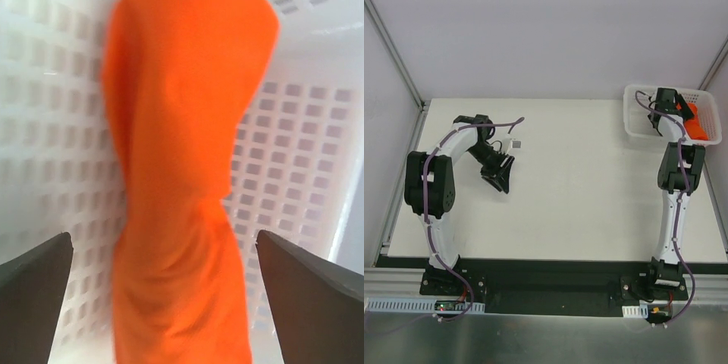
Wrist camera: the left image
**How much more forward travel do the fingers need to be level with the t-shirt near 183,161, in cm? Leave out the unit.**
1.7

